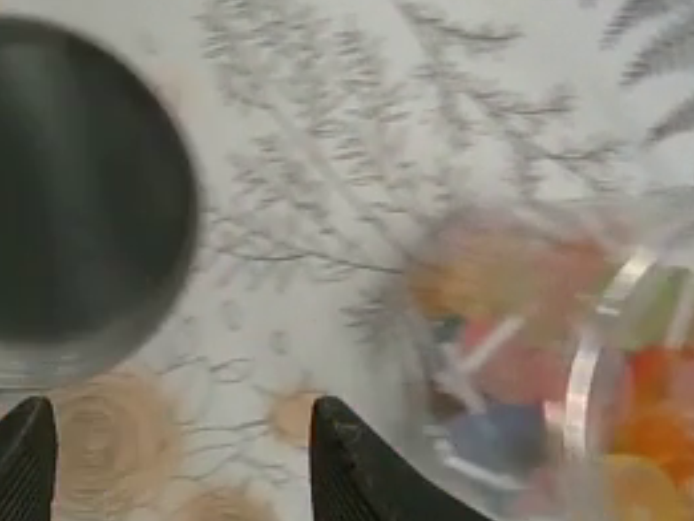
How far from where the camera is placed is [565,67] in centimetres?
30.1

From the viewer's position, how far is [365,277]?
282 millimetres

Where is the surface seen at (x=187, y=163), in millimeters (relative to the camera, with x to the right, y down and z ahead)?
(-37, -23, 242)

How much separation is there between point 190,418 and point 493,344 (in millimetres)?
79

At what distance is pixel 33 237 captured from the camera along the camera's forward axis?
0.225m

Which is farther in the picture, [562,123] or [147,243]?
[562,123]

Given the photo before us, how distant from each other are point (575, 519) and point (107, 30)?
0.157 meters

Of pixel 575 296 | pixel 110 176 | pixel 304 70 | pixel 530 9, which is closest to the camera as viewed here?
pixel 110 176

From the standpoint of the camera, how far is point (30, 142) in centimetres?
22.3

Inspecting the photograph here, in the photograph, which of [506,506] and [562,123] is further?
[562,123]

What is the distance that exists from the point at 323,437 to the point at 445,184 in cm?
16.2

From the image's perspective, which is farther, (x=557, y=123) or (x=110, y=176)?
(x=557, y=123)

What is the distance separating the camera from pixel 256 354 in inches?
10.71

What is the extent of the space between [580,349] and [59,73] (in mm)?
132

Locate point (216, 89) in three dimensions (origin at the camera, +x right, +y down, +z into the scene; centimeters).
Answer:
(-3.3, -4.3, 26.5)

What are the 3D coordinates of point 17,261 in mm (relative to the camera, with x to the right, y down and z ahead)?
(-73, 0, 225)

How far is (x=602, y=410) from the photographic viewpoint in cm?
24.3

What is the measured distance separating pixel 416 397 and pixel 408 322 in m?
0.020

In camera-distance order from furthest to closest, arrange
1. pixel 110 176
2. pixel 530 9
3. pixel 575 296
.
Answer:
pixel 530 9 > pixel 575 296 > pixel 110 176

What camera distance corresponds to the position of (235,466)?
0.271 metres

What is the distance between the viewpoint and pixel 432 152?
0.288 metres

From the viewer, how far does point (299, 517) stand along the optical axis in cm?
27.9
